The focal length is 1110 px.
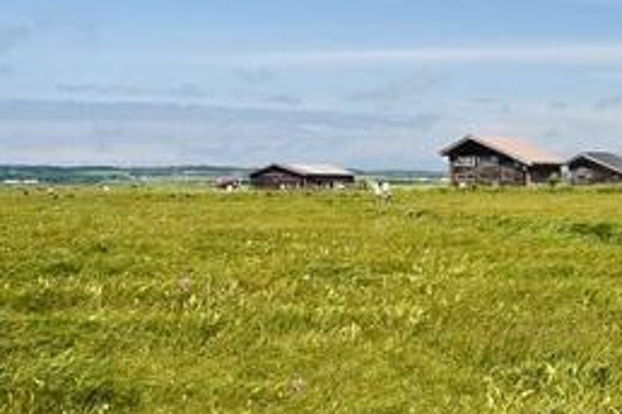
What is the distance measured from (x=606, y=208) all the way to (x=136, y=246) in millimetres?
30698

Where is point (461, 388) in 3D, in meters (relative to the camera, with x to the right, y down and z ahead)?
(1.84, 2.22, 13.56)

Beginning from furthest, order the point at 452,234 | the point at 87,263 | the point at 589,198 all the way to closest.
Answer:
the point at 589,198, the point at 452,234, the point at 87,263

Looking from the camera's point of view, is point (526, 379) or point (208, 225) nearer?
point (526, 379)

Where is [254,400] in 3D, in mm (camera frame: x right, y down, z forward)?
(-614, 2172, 12785)

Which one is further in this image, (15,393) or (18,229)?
(18,229)

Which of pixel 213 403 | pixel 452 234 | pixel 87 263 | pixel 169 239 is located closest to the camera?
pixel 213 403

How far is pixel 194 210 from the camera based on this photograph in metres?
44.1

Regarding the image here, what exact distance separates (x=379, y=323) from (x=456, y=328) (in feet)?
3.75

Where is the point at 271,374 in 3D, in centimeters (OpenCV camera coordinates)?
(-46, 203, 1382)

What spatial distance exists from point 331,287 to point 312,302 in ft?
4.95

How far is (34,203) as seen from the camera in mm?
47109

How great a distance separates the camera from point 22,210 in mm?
39048

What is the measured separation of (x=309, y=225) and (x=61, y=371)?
859 inches

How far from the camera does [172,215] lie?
39.4 metres

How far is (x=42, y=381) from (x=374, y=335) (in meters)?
4.74

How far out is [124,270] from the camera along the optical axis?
21081mm

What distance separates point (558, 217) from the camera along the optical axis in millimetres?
42849

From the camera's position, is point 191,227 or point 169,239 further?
point 191,227

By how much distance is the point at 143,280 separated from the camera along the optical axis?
1968 cm

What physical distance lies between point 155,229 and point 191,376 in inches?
677

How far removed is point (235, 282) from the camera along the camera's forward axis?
63.3 feet

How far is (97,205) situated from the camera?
4570 cm
